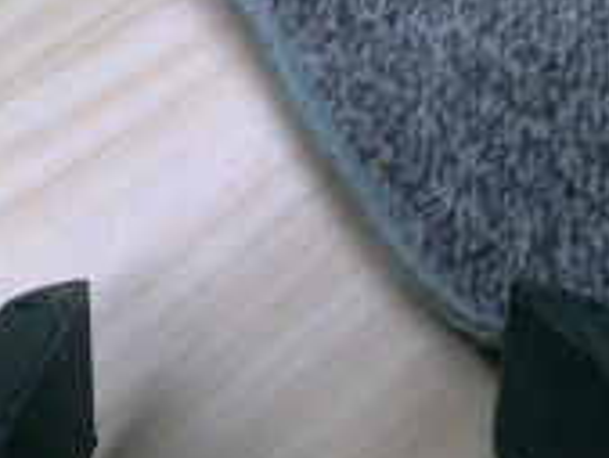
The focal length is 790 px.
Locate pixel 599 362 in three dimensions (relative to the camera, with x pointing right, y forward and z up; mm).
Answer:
(28, 77, -13)

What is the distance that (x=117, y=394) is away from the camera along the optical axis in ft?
0.372

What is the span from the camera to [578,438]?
0.080 meters

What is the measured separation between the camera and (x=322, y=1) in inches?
4.69

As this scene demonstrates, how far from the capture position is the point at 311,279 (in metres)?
0.120

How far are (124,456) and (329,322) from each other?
36 millimetres

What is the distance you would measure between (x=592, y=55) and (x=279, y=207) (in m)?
0.049

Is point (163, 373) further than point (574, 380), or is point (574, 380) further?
point (163, 373)

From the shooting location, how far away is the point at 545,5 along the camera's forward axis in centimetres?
11.4

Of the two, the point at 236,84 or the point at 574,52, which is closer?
the point at 574,52

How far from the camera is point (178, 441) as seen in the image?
0.110 meters

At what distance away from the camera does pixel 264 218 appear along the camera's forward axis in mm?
124

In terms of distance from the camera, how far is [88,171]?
128mm

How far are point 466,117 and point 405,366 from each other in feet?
0.118

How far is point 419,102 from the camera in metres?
0.109

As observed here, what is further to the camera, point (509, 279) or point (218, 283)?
point (218, 283)

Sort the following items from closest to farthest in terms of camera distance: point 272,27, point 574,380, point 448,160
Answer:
point 574,380
point 448,160
point 272,27

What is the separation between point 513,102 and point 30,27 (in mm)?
85

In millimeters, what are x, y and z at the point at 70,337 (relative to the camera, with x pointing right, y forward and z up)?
(-26, 85, -12)

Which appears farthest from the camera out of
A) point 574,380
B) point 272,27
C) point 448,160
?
point 272,27

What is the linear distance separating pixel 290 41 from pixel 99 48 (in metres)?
0.038

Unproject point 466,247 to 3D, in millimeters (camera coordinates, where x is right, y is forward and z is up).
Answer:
(20, 102, -2)

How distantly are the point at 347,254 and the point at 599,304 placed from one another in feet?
0.138
